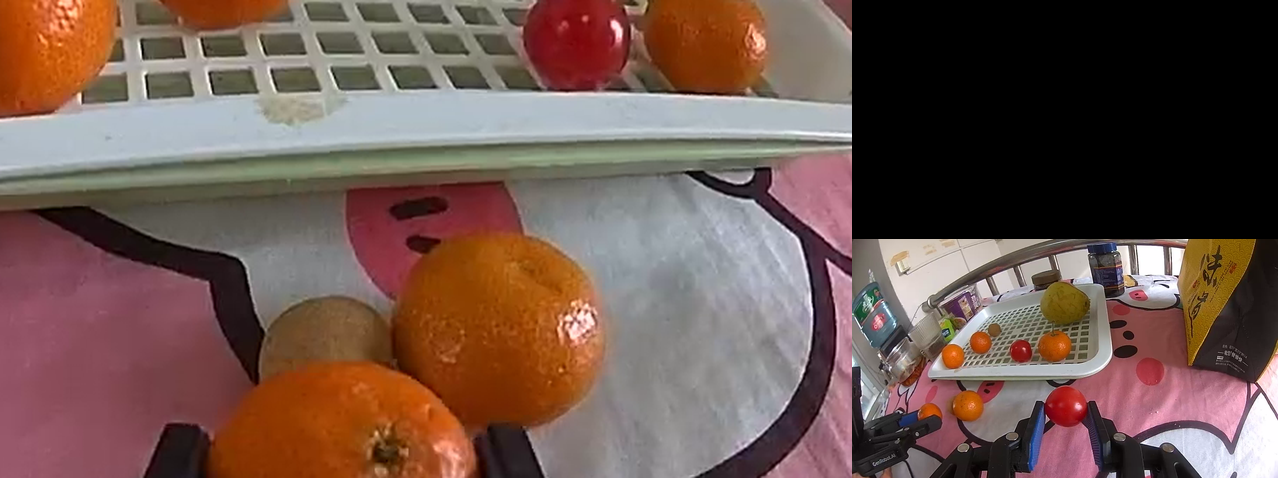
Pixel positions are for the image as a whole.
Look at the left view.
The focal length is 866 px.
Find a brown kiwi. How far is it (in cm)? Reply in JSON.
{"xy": [326, 337], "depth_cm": 15.0}
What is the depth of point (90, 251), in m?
0.179
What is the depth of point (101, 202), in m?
0.186
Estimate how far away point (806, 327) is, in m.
0.202
